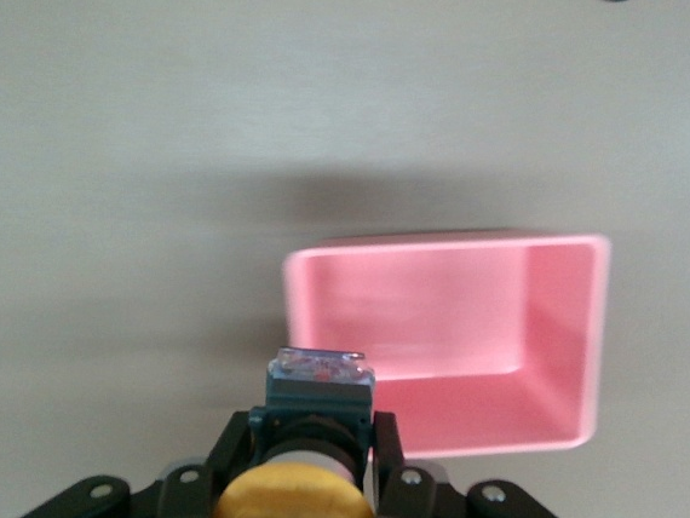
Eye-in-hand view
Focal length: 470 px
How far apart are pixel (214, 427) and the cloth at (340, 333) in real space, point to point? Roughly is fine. I don't see the cloth anywhere in the frame.
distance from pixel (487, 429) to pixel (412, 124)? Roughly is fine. Around 18cm.
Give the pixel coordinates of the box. (465, 329)
